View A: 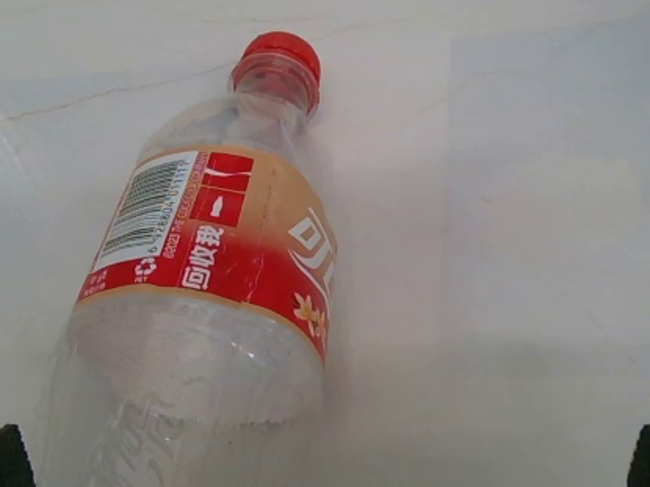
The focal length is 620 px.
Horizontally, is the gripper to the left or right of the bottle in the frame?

Right

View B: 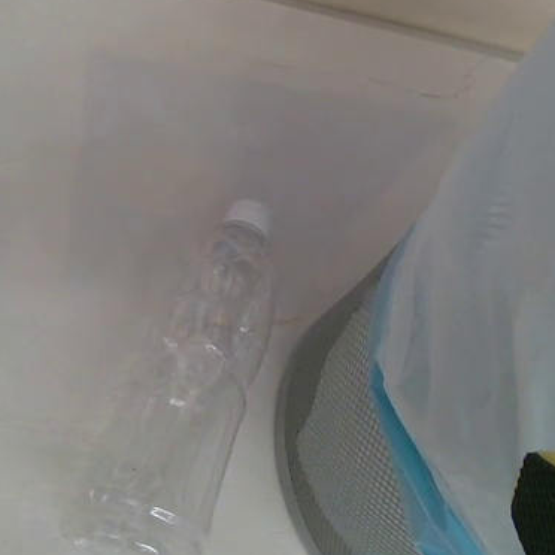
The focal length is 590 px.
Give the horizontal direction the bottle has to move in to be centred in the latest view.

Right

